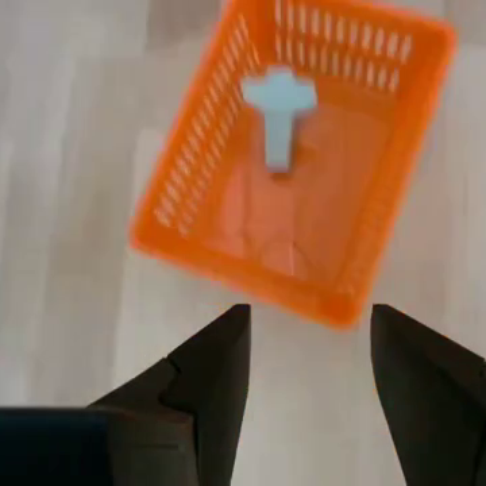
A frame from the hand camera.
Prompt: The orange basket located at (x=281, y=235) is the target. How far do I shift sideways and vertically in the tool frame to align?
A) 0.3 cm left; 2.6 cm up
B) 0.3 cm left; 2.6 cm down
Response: B

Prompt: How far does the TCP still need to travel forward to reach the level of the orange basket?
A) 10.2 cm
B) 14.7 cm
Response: B

